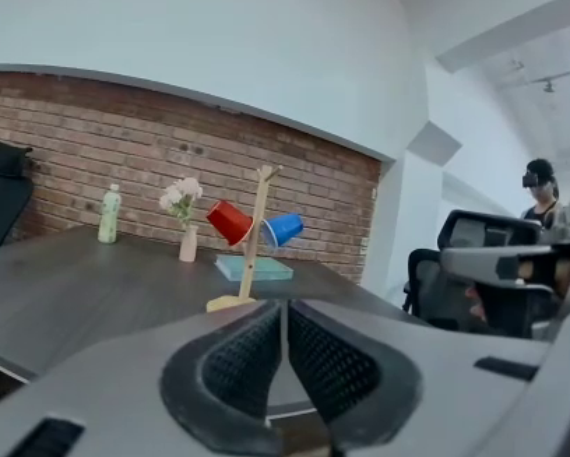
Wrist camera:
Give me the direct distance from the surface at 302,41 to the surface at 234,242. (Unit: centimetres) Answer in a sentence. Going straight from the surface at 302,41 to the surface at 234,242 covers 107.8 centimetres.
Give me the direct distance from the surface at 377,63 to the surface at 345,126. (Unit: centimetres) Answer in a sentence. Going straight from the surface at 377,63 to the surface at 345,126 covers 54.5 centimetres.
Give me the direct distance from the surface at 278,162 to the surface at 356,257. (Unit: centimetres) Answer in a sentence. Going straight from the surface at 278,162 to the surface at 356,257 covers 74.3 centimetres.
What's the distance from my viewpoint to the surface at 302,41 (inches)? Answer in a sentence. The camera sees the surface at 302,41 at a depth of 32.2 inches.
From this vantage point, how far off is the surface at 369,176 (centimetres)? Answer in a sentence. The surface at 369,176 appears at a camera distance of 122.6 centimetres.
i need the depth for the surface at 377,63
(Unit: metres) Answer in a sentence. The estimated depth of the surface at 377,63 from the camera is 0.986 metres.
